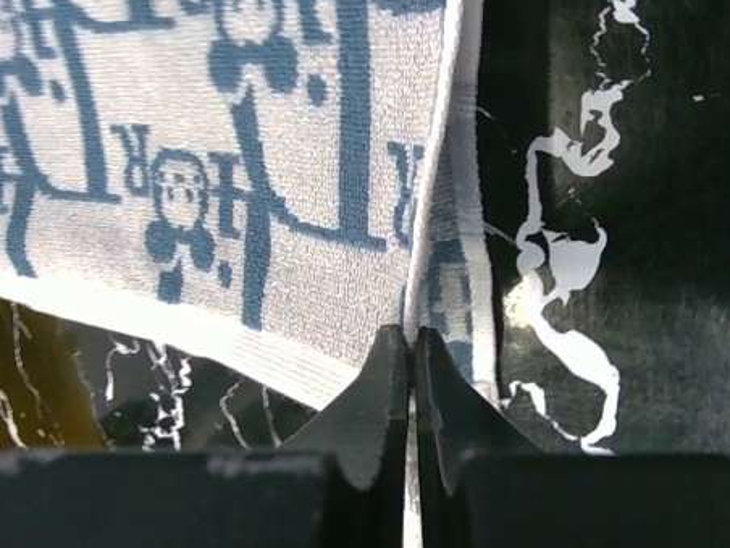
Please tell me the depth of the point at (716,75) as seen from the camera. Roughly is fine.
The point at (716,75) appears at a camera distance of 12 centimetres.
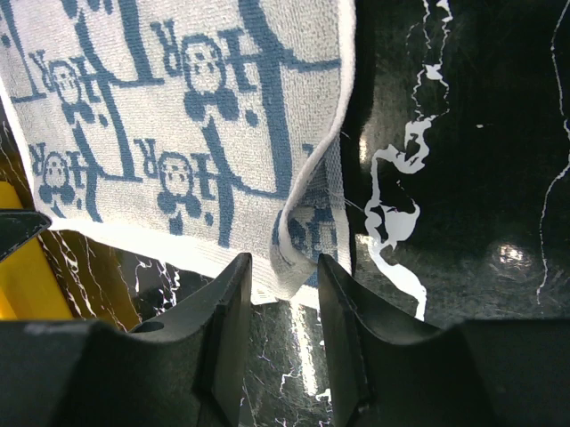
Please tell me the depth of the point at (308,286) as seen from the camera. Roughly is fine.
The point at (308,286) appears at a camera distance of 18 centimetres.
